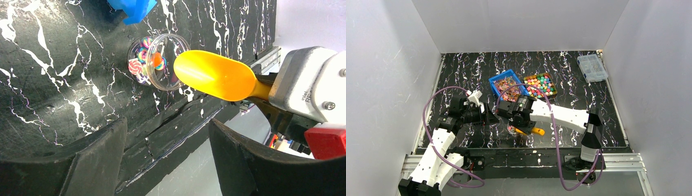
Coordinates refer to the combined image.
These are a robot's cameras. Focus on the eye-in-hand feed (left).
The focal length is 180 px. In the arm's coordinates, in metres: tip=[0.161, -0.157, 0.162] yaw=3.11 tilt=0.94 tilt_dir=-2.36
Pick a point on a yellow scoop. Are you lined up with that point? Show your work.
Yellow scoop: at (212, 75)
Spot straight below the gripper: (97, 93)
Gap right in the picture ≈ 0.141 m
Gap up in the picture ≈ 0.023 m
Picture right, in the arm's axes = (cos(yaw), sin(yaw)) = (cos(3.11), sin(3.11)) = (-1.000, 0.032)
Picture up, in the arm's axes = (-sin(yaw), cos(yaw)) = (-0.032, -1.000)
Move = gap right × picture right + gap up × picture up = 0.141 × (-1.000, 0.032) + 0.023 × (-0.032, -1.000) = (-0.142, -0.018) m
Goal = tip + move = (0.161, -0.157) + (-0.142, -0.018) = (0.019, -0.175) m
Length of the move = √((-0.142)² + (-0.018)²) = 0.143 m
Lined up (within 0.02 m)? 0.143 ≥ 0.02, so no
